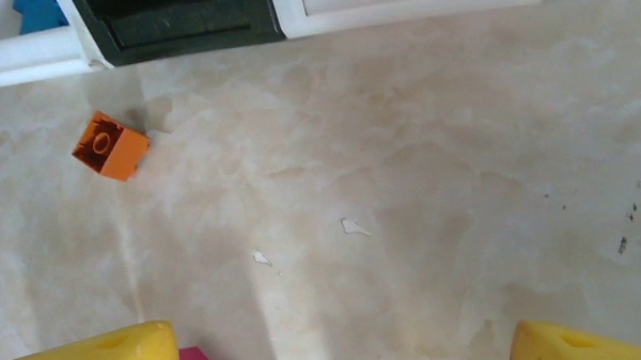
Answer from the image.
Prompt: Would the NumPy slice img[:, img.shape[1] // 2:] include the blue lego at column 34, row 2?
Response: No

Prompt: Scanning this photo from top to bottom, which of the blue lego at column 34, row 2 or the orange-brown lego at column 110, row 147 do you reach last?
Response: The orange-brown lego

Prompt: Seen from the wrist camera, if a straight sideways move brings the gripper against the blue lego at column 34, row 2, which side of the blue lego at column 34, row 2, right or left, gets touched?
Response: Right

